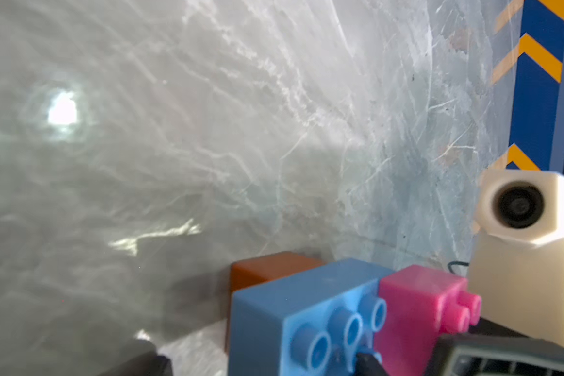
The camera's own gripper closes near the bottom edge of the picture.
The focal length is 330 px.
Q: How far must I translate sideways so my jaws align with the light-blue lego brick seen at (x=305, y=318)?
A: Right 10mm.
Q: What forward distance along the gripper's axis separates the fingertips from the orange brick seen at (x=250, y=272)?
A) 23mm B) 11mm
A: A)
Q: how far left or right do the fingers have to go to be in line with the orange brick seen at (x=250, y=272)
A: Left 5mm.
